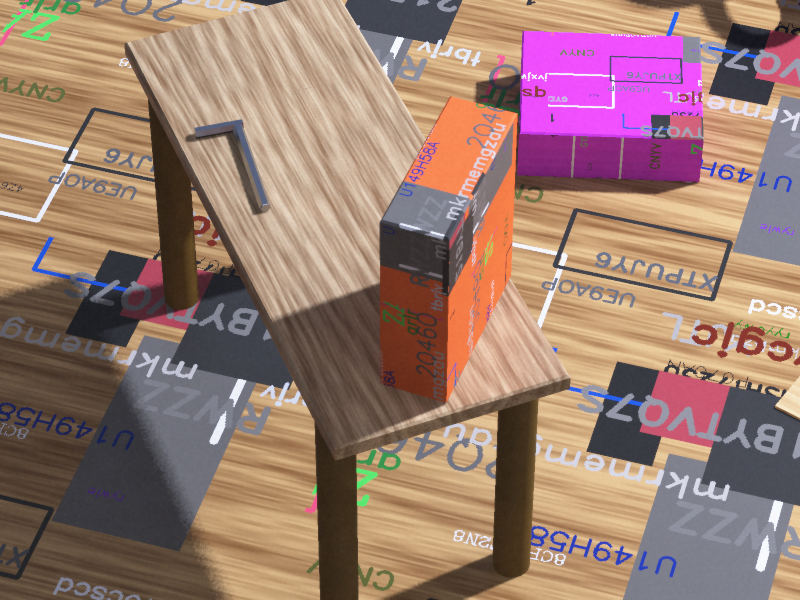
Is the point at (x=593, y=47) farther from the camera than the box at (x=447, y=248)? yes
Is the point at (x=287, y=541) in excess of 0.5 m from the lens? yes
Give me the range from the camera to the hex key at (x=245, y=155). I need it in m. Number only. 1.11
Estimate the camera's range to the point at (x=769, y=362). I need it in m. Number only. 1.22
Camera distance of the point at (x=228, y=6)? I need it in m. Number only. 1.38
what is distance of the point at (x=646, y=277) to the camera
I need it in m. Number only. 1.26
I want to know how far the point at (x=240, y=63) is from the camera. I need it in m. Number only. 1.16
